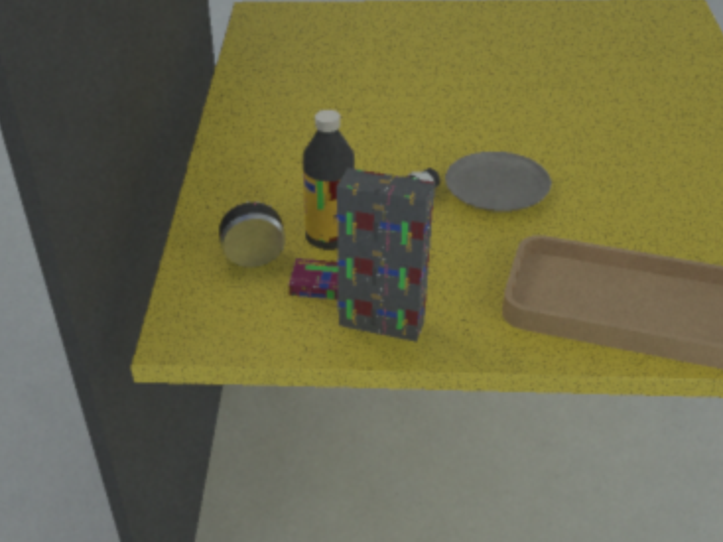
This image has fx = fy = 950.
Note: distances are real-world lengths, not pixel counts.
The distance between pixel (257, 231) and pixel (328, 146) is 5 inches.
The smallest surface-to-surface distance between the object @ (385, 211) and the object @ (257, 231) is 5 inches.
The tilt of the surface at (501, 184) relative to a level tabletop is 0°.
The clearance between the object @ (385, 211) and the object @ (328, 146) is 5 inches.
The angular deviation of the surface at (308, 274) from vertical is 90°.
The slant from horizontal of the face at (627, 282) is 0°.
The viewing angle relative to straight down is 51°.
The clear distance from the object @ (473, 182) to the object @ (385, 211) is 9 inches.
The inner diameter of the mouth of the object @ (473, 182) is 6 inches.
